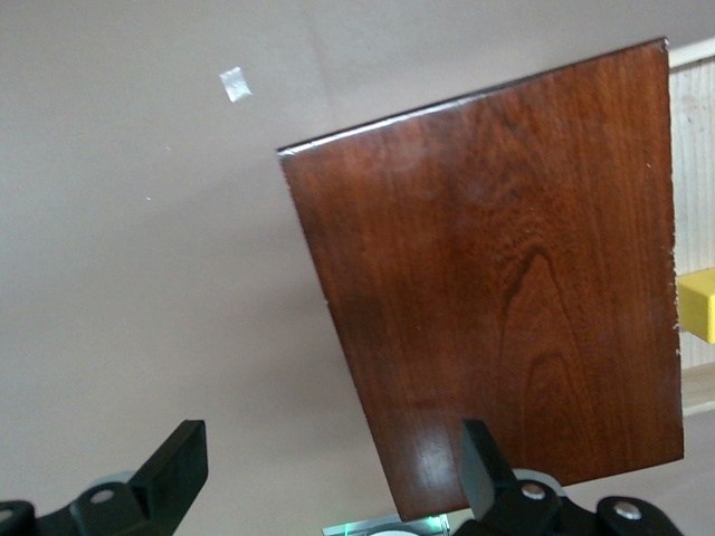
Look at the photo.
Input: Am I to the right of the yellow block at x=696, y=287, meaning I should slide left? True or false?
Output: False
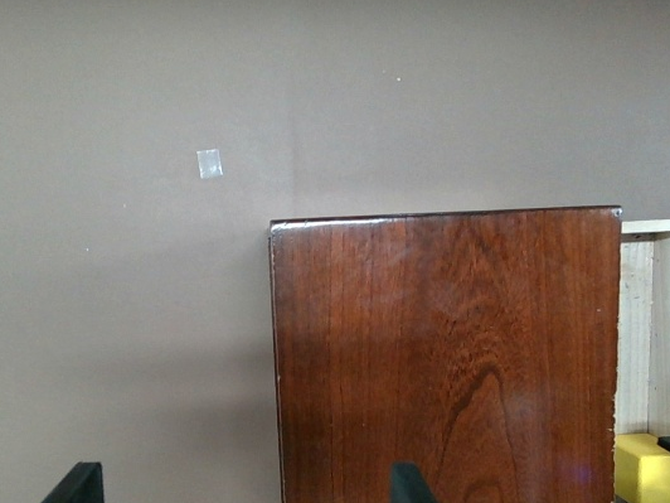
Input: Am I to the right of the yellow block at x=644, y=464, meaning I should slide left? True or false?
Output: False
